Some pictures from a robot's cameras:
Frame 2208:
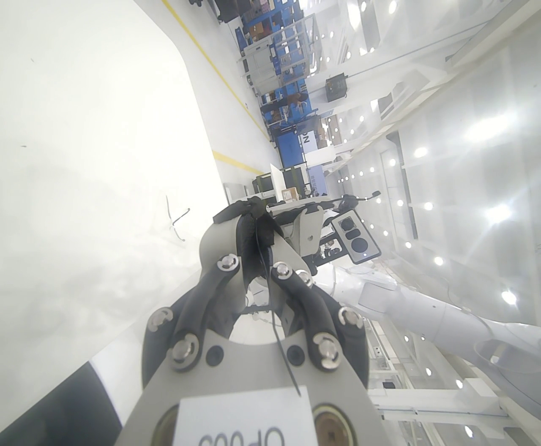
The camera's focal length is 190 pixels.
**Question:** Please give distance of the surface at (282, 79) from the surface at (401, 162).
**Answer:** 376 cm

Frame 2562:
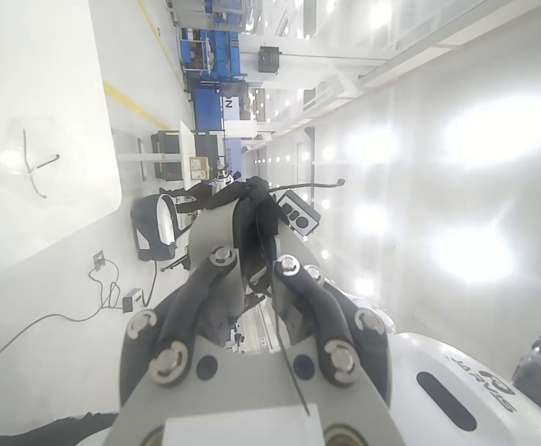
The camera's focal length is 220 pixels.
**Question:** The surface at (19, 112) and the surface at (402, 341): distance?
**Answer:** 68 cm

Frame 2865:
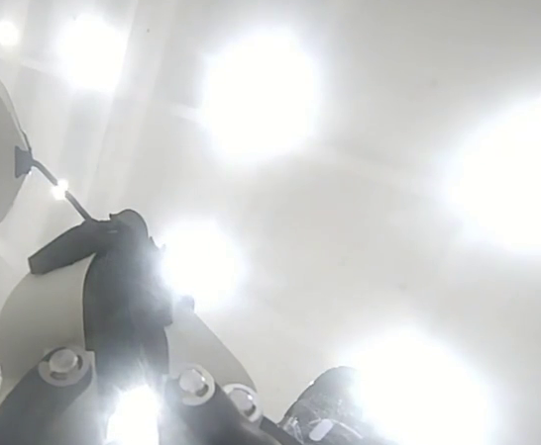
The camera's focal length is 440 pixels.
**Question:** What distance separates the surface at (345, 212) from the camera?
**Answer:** 479 cm

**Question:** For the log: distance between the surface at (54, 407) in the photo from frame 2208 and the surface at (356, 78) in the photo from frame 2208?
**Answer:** 626 cm

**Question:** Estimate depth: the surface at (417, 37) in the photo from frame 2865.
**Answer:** 468 cm

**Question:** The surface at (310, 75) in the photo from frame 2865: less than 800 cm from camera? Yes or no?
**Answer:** Yes

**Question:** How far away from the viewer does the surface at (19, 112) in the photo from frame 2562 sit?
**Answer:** 28 cm

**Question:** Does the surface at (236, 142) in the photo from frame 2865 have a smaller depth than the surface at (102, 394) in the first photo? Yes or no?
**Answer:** No

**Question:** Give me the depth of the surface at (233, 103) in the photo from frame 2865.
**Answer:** 480 cm

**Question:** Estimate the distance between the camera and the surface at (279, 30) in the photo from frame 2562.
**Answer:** 520 cm

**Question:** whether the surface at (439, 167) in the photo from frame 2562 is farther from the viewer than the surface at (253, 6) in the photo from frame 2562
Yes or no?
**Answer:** No

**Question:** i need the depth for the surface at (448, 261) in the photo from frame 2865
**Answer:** 482 cm

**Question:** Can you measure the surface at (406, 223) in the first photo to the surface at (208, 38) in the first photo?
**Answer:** 585 cm

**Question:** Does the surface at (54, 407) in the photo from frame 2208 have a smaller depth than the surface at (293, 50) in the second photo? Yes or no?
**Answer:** Yes

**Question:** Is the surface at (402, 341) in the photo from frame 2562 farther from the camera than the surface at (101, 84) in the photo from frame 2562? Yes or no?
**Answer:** No

